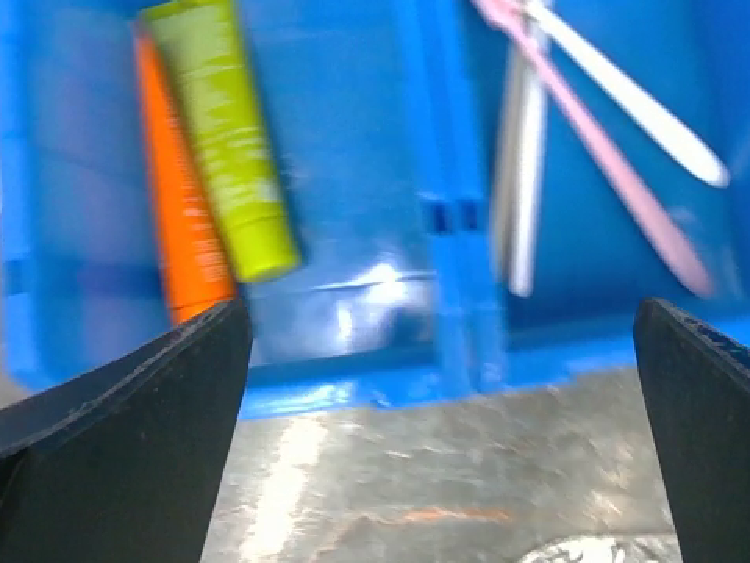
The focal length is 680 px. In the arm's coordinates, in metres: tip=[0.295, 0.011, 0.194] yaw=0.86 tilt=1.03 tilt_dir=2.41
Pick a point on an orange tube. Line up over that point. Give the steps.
Orange tube: at (192, 258)
Spot straight below the gripper: (438, 323)
Gap right in the picture ≈ -0.108 m
Gap up in the picture ≈ 0.031 m
Picture right, in the arm's axes = (cos(yaw), sin(yaw)) = (cos(0.86), sin(0.86)) = (0.652, 0.758)
Picture up, in the arm's axes = (-sin(yaw), cos(yaw)) = (-0.758, 0.652)
Move = gap right * picture right + gap up * picture up = -0.108 * (0.652, 0.758) + 0.031 * (-0.758, 0.652) = (-0.094, -0.062) m
Target = tip + move = (0.295, 0.011) + (-0.094, -0.062) = (0.201, -0.051) m
Distance to move = sqrt((-0.094)^2 + (-0.062)^2) = 0.113 m
Lined up before moving (within 0.02 m)? 0.113 >= 0.02, so no
